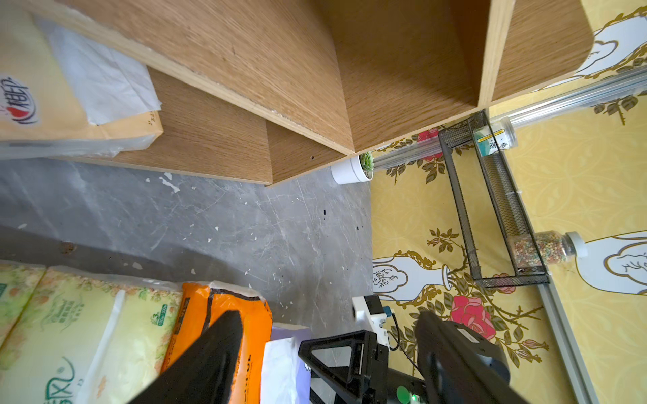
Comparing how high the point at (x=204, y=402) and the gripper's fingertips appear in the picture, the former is lower.
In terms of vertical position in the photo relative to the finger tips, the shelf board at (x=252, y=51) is further up.
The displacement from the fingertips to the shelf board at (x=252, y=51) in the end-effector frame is 2.1 inches to the left, 4.0 inches up and 5.3 inches forward.
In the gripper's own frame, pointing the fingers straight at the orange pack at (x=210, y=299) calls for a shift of 4.1 inches to the left and 3.2 inches down.
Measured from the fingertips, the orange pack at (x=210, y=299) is 6.1 inches away.
